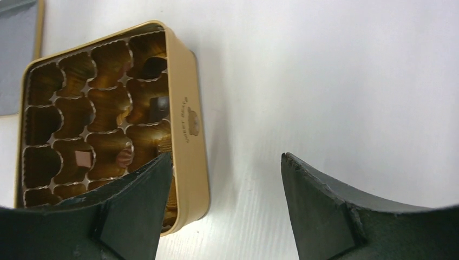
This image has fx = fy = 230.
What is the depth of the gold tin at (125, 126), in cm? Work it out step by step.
Physical size: about 19.7 cm
Edge pixels: (21, 121), (202, 130)
Size in the image = sqrt((202 - 21)^2 + (130 - 121)^2) = 181 px
Distance from the camera = focal length * physical size / size in the image = 230 * 19.7 / 181 = 25.0 cm
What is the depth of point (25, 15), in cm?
35.5
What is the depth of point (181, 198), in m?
0.186
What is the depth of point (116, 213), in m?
0.074
